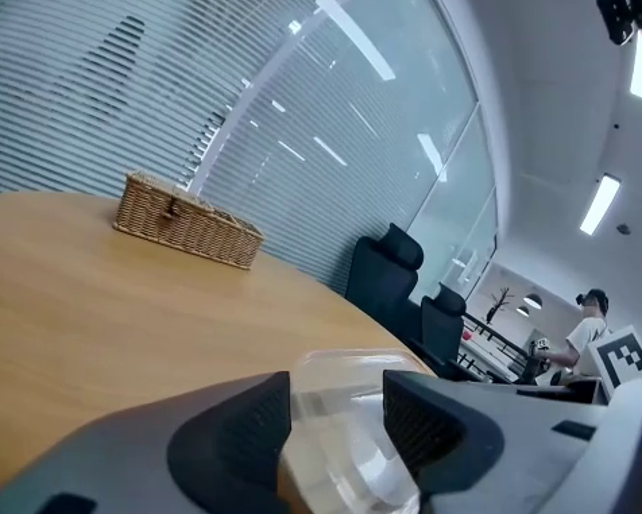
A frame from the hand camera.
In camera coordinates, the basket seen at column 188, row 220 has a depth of 15.0 inches.
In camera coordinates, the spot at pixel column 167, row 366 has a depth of 6.1 inches.
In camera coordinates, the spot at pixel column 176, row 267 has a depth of 12.8 inches.
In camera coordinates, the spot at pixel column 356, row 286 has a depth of 41.4 inches.
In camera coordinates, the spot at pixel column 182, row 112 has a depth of 19.6 inches.
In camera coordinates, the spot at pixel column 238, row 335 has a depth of 10.2 inches.
